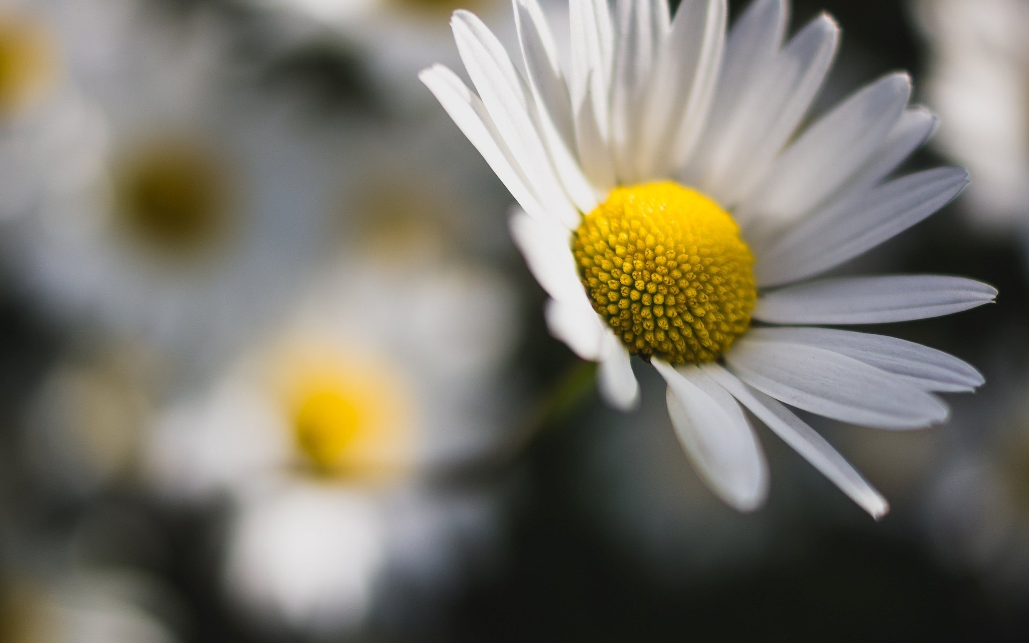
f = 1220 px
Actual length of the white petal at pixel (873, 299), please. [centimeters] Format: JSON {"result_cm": 1.8}
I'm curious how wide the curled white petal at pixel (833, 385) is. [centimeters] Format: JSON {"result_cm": 0.4}
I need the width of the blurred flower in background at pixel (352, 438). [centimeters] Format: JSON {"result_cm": 5.4}
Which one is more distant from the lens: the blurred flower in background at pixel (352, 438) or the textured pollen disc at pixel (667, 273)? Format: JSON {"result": "blurred flower in background"}
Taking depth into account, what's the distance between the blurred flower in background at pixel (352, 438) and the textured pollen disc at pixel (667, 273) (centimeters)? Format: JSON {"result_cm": 8.6}
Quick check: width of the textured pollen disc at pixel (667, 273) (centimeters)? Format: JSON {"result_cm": 1.4}
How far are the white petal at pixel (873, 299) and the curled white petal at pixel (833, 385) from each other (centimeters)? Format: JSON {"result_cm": 0.9}
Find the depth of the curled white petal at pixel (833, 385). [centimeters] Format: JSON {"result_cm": 8.4}
